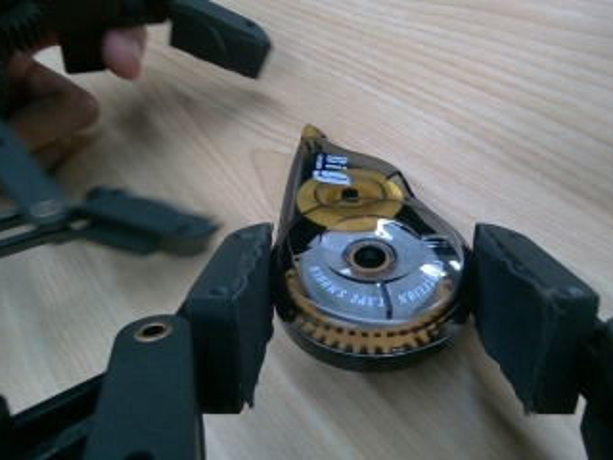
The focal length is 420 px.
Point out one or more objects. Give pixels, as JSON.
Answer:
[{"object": "clear correction tape dispenser", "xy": [368, 259]}]

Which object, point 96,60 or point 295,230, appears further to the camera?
point 96,60

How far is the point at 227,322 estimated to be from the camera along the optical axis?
68mm

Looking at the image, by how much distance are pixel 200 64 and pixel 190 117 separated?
41mm

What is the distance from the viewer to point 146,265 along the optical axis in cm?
16.0

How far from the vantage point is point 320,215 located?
9.7 cm

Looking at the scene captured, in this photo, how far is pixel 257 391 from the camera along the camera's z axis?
0.120 metres

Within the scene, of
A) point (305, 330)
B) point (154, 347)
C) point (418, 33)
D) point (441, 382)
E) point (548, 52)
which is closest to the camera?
point (154, 347)

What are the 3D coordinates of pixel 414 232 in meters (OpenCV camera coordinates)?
(0.024, 0.001, 0.091)

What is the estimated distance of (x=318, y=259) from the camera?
0.090m

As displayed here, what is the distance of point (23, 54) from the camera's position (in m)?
0.172

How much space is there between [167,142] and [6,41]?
2.58 inches

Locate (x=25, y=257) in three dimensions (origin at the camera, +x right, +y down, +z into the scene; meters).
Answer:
(-0.118, 0.012, 0.183)

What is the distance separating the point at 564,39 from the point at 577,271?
10.1cm

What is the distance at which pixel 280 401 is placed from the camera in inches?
4.59

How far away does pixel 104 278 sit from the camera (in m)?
0.163

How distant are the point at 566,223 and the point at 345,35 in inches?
5.31

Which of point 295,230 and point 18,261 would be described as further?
point 18,261
